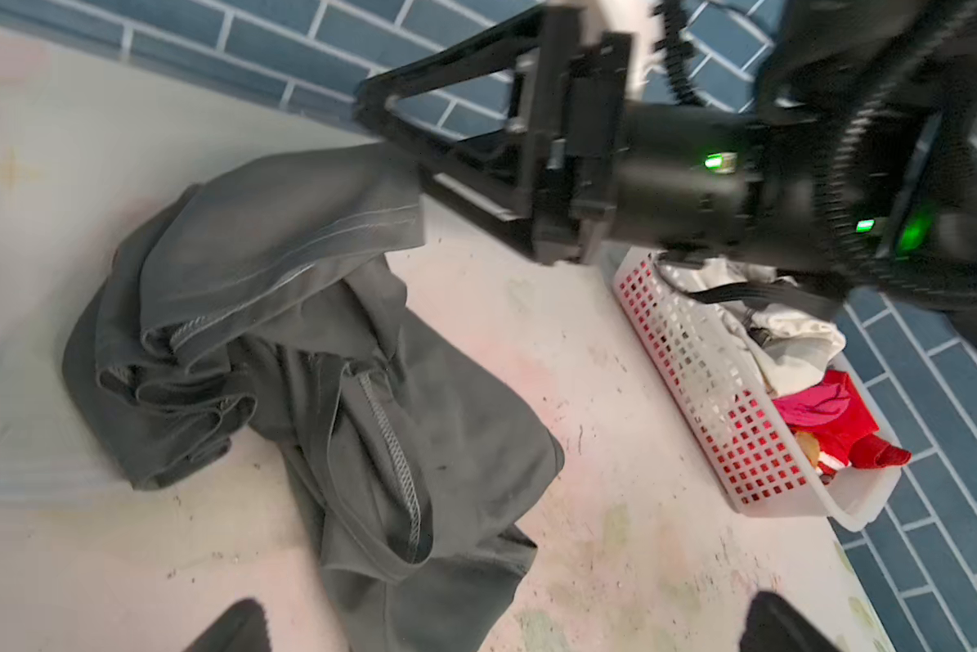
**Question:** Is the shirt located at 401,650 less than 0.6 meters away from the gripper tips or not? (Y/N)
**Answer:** Y.

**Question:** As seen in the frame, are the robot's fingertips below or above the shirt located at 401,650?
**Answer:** Above.

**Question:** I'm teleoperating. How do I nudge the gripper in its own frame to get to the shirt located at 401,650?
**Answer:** Left: 0.054 meters, down: 0.212 meters, forward: 0.131 meters.

